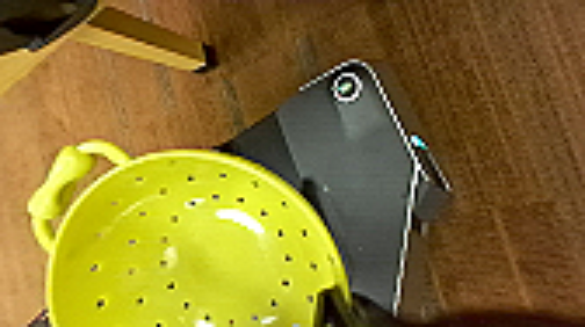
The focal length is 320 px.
- I need to know which of the yellow-green perforated bowl at column 193, row 245 and the surface at column 524, row 189 is farther from the camera.
[a] the surface at column 524, row 189
[b] the yellow-green perforated bowl at column 193, row 245
- a
- the camera and the surface at column 130, row 120 more than 20 in apart?
[a] Yes
[b] No
- a
- How far does the surface at column 252, row 147 lie from the point of view of this shot?
[a] 58.0 in
[b] 30.6 in
- b
- Distance of the surface at column 283, row 78 relative to the yellow-green perforated bowl at column 193, row 245?
[a] 49.7 in
[b] 34.8 in
[c] 24.4 in
- b
- Is the surface at column 283, row 78 nearer the camera than the surface at column 579, row 206, or is it the reverse?
[a] the surface at column 283, row 78
[b] the surface at column 579, row 206
- b
- i need the depth for the surface at column 537, row 293
[a] 12.7 in
[b] 18.8 in
[c] 27.9 in
- c
- Is the surface at column 377, row 224 in excess of 15 in from the lens?
[a] Yes
[b] No
- a
